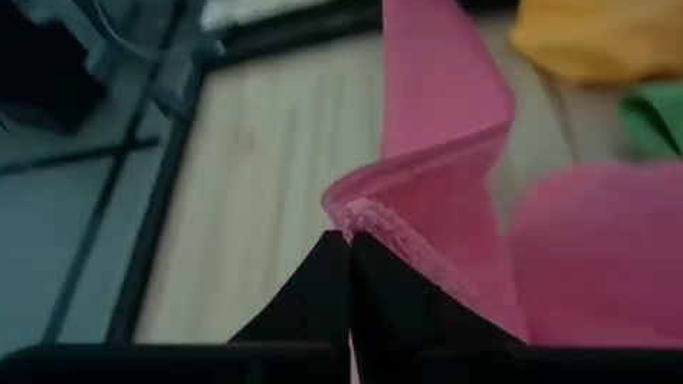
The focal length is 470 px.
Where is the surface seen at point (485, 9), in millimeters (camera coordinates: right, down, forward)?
(157, -202, 516)

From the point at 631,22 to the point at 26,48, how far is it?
2228 mm

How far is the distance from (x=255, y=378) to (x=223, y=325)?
1.248 ft

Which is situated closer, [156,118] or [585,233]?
[585,233]

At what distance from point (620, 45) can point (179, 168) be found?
0.440 m

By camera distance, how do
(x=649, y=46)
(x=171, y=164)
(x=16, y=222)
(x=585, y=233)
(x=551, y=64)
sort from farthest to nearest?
(x=16, y=222), (x=171, y=164), (x=551, y=64), (x=649, y=46), (x=585, y=233)

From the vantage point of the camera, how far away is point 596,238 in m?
0.269

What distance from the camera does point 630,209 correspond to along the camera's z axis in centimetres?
26.5

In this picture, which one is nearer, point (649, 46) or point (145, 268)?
point (649, 46)

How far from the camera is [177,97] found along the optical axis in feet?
1.823

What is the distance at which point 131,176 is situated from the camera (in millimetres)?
1851

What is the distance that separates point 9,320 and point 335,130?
1694mm

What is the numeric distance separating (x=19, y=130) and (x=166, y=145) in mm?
2333

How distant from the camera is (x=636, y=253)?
9.95 inches

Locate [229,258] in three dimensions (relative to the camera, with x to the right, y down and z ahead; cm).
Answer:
(-10.5, 6.1, 42.8)

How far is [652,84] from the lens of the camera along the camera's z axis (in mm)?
400

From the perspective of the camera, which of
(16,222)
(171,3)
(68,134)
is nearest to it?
(16,222)

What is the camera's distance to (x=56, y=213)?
1847 millimetres

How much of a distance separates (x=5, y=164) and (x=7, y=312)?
35.70 inches

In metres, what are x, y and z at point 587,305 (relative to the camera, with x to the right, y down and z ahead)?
(0.128, 0.059, 0.254)

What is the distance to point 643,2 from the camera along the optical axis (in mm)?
388

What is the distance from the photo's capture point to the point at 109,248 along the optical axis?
165.4 cm

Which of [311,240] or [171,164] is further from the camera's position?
[171,164]
